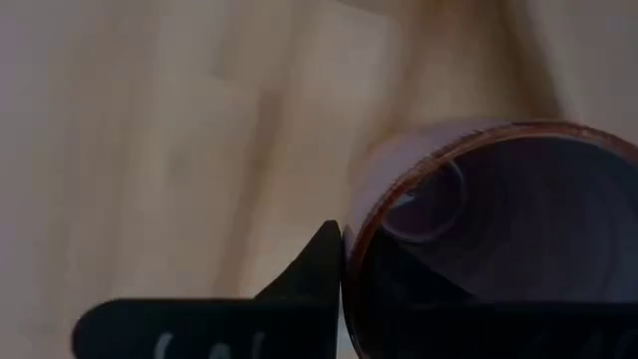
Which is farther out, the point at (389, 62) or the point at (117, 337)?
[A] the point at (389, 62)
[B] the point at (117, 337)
[A] the point at (389, 62)
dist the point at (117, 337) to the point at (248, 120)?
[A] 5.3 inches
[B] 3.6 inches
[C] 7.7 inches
[A] 5.3 inches
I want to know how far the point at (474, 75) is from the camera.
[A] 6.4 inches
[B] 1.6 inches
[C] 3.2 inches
[A] 6.4 inches
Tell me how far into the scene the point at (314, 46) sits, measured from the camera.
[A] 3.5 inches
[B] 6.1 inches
[B] 6.1 inches
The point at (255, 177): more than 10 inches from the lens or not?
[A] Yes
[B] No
[B] No
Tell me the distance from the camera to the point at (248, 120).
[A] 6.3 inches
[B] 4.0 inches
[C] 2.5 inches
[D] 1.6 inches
[A] 6.3 inches
